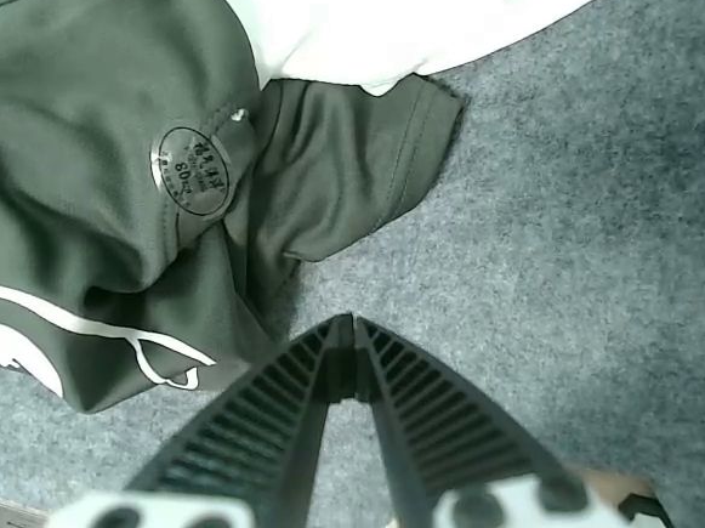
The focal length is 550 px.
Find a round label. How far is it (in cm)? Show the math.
Pixel: (188, 164)
Edges: (161, 140), (225, 203)
Size in pixels = √((225 − 161)² + (203 − 140)²) = 90 px
Actual size ≈ 3.0 cm
Distance = focal length × actual size ÷ size in pixels = 550 × 3.0 ÷ 90 = 18.3 cm
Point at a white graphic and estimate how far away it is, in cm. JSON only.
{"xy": [53, 314], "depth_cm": 17.5}
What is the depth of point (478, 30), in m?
0.214
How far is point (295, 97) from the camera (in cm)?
21.4
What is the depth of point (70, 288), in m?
0.178
